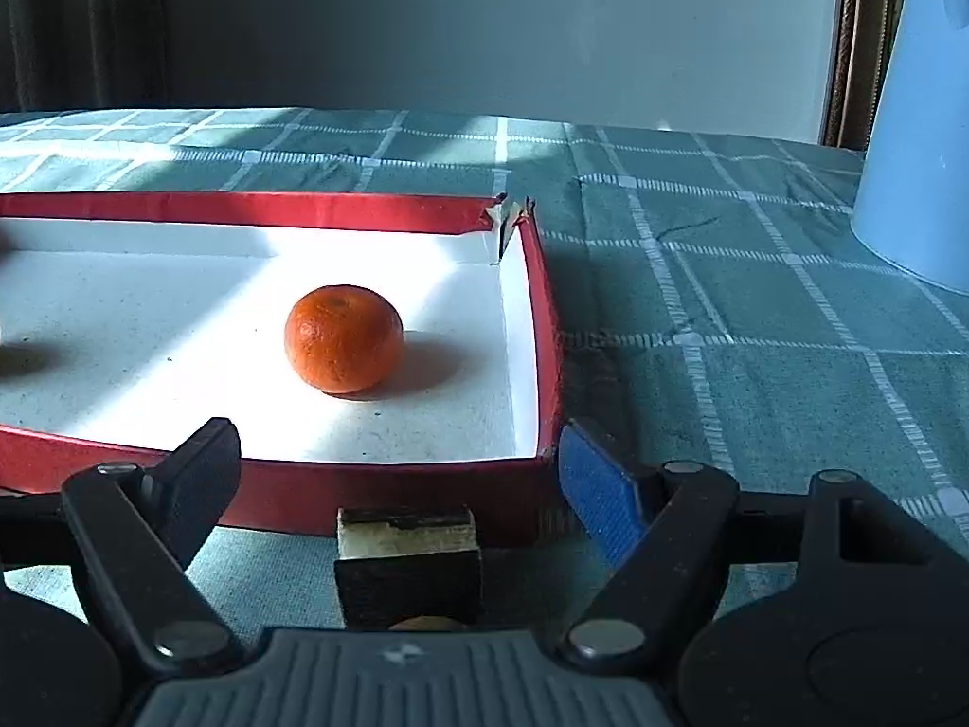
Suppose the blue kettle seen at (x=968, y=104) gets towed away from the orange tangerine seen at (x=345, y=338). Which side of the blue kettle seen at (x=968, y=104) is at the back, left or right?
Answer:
left
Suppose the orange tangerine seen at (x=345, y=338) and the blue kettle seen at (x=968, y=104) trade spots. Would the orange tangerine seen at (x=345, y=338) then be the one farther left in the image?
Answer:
no
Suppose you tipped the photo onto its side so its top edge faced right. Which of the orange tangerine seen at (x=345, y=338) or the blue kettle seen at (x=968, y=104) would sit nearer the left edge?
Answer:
the orange tangerine
